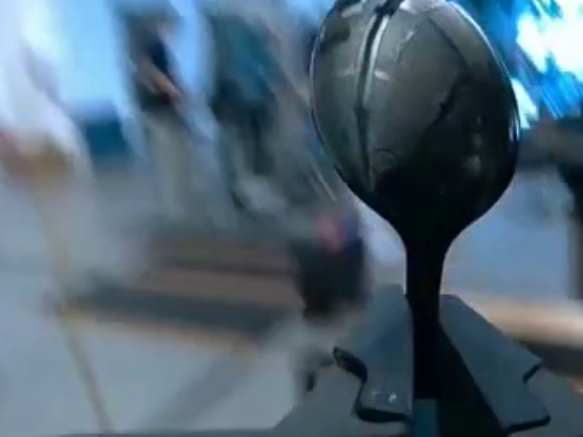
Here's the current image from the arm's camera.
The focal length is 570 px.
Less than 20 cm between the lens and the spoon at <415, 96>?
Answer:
yep
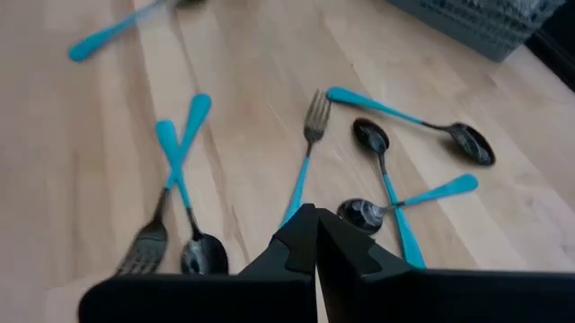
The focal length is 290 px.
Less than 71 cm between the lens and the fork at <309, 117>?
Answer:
yep
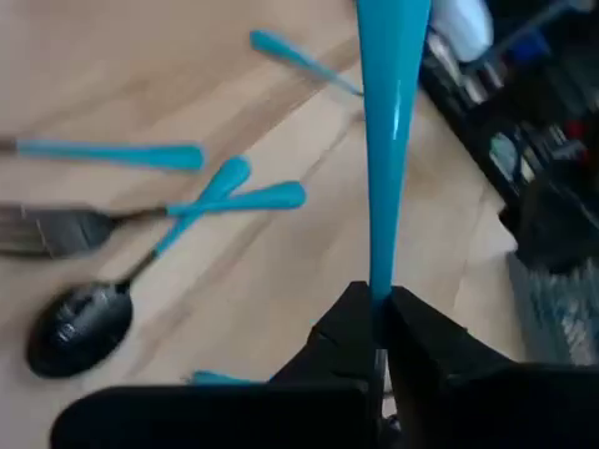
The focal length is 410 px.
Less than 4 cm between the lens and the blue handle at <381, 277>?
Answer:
nope
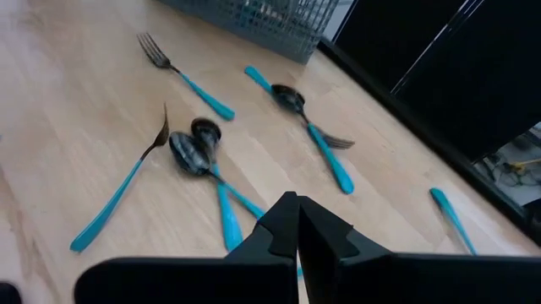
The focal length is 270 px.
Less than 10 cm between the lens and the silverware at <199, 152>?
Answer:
nope
